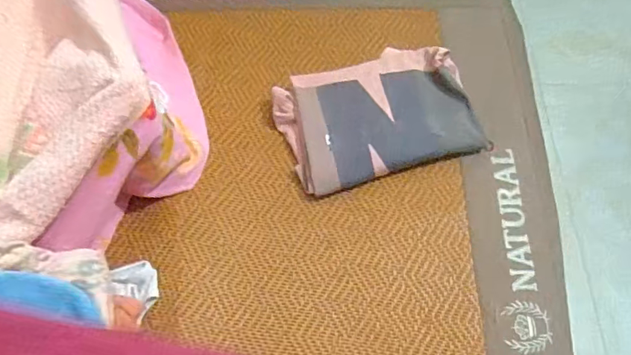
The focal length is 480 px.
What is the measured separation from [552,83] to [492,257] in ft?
3.26

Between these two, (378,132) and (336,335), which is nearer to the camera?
(336,335)

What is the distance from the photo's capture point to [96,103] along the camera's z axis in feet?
1.57

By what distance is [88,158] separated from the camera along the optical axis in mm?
490

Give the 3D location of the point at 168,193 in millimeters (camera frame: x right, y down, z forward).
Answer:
(-171, 20, 594)

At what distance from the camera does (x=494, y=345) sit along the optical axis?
1.643ft

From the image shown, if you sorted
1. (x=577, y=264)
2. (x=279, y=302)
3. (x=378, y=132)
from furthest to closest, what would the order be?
(x=577, y=264)
(x=378, y=132)
(x=279, y=302)

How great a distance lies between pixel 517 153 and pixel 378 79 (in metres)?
0.21

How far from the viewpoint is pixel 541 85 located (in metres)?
1.34

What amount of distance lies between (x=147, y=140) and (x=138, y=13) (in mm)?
284

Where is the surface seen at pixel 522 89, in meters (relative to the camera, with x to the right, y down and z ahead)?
(0.294, -0.125, 0.665)

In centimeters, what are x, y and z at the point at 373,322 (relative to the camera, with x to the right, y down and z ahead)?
(6.5, 16.1, 52.5)

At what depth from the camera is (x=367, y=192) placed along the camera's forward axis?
1.944 feet

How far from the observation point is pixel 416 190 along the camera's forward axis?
58.9 centimetres

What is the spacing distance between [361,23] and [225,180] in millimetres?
317

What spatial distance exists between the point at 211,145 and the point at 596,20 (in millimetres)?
1330

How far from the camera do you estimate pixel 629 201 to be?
1.17 meters

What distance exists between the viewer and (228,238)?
0.58m

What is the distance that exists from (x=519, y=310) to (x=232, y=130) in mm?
420

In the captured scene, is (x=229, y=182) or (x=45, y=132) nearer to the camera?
(x=45, y=132)

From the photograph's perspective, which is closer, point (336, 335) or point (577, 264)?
point (336, 335)

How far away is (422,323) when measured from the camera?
519mm

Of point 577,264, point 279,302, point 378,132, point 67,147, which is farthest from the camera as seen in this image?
point 577,264
